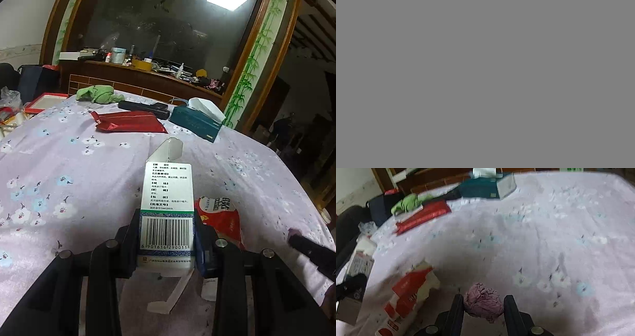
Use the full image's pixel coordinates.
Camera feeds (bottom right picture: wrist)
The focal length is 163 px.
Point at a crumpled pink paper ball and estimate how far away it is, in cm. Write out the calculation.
Location: (484, 306)
Edge pixels: (475, 317), (491, 289)
Size in pixels = √((491 − 475)² + (317 − 289)²) = 32 px
True size ≈ 2.4 cm
Distance = focal length × true size / size in pixels = 163 × 2.4 / 32 = 12.2 cm
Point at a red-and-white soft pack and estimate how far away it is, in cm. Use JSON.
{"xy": [411, 297], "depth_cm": 17.3}
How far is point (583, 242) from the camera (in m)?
0.208
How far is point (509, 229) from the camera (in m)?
0.285
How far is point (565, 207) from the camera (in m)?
0.295
